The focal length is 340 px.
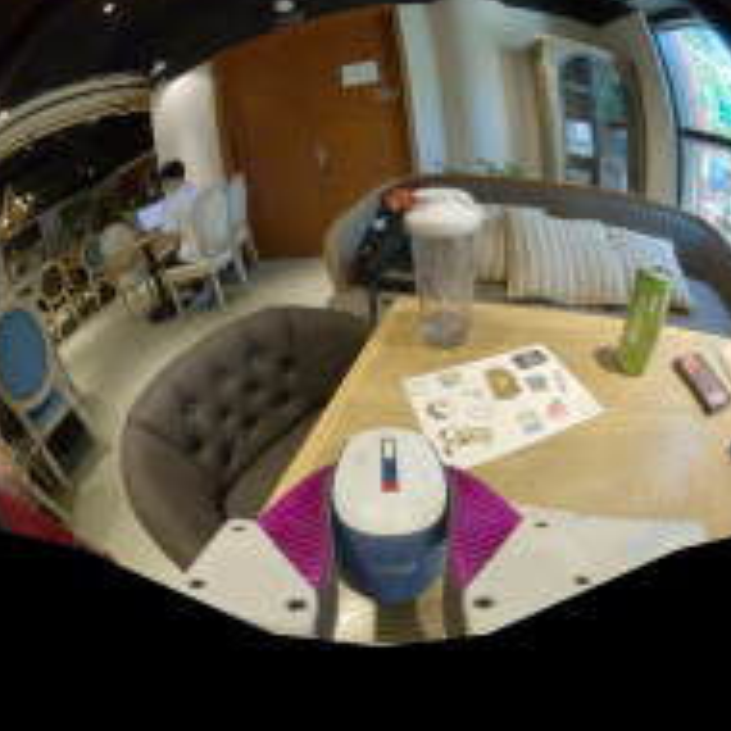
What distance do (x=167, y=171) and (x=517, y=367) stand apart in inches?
109.49

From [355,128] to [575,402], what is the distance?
302.1 centimetres

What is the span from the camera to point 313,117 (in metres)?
2.450

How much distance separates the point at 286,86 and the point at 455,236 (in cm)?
323.8

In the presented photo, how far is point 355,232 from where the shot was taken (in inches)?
49.69

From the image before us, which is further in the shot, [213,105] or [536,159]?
[213,105]

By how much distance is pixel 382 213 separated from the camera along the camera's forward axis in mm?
1364

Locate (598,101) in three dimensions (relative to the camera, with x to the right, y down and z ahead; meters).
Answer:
(1.699, -1.906, 1.373)

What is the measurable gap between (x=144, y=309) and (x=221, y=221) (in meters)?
1.628

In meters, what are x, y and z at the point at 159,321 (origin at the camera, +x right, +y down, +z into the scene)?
(-1.955, -0.382, 2.732)

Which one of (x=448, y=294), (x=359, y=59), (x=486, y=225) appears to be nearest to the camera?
(x=448, y=294)

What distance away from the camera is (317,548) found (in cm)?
9.3

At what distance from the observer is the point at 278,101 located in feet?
7.857

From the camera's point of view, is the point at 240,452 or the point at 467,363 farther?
the point at 240,452

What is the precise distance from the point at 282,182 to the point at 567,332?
3.236 meters

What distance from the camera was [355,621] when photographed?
21.0 cm

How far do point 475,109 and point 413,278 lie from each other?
202.1cm

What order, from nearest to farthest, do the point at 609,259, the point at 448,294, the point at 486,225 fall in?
the point at 448,294 → the point at 609,259 → the point at 486,225

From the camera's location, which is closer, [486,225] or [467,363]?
[467,363]

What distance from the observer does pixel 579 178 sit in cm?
183.0

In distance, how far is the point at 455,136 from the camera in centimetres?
221.1

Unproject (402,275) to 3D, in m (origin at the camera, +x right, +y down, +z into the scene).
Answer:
(0.126, -0.315, 1.143)

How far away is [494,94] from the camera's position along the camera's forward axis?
1.829 metres
